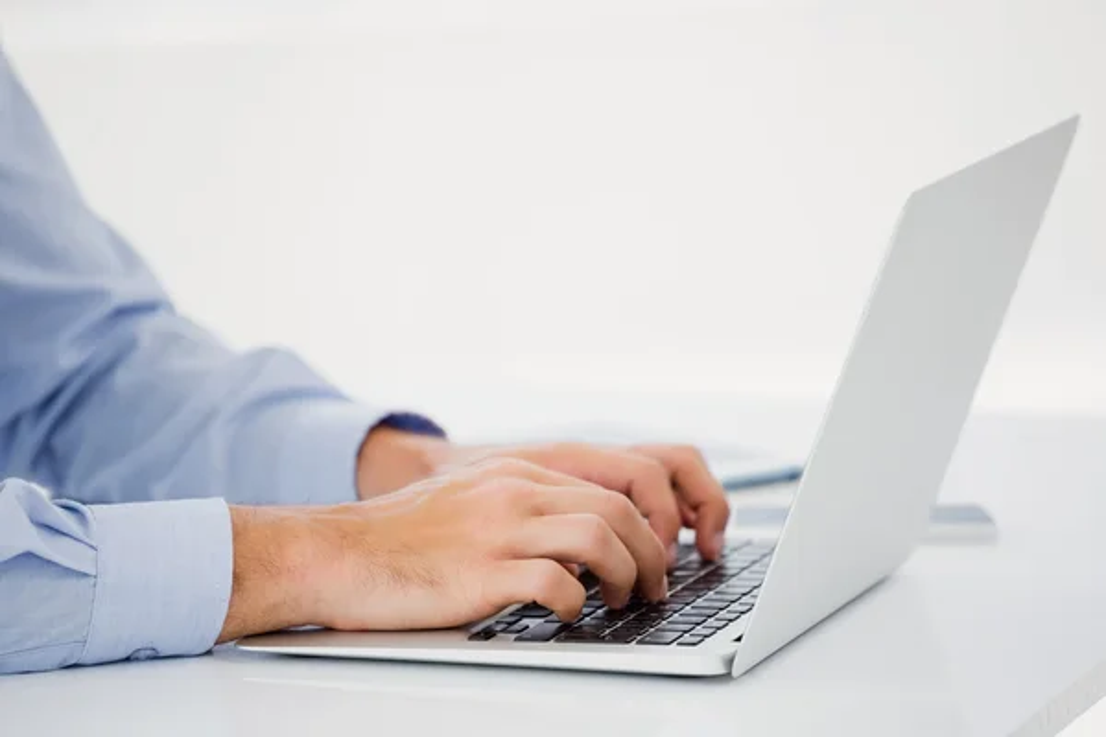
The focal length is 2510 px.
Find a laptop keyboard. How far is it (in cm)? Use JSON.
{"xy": [646, 620], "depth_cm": 113.2}
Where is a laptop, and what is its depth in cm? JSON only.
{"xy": [843, 465], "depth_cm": 108.1}
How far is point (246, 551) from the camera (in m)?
1.15
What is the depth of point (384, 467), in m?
1.46
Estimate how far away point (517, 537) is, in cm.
113.9
